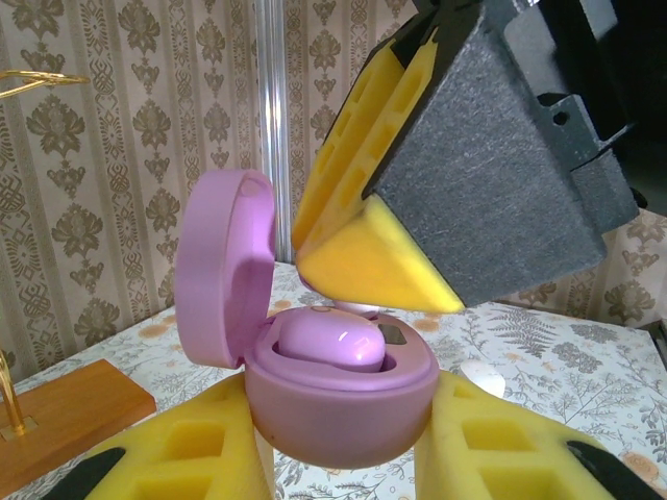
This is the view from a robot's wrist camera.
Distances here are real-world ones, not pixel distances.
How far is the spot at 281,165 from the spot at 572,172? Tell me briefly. roughly 82.9 centimetres
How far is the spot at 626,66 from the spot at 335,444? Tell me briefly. roughly 8.9 centimetres
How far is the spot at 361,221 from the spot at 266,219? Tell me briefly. roughly 3.5 centimetres
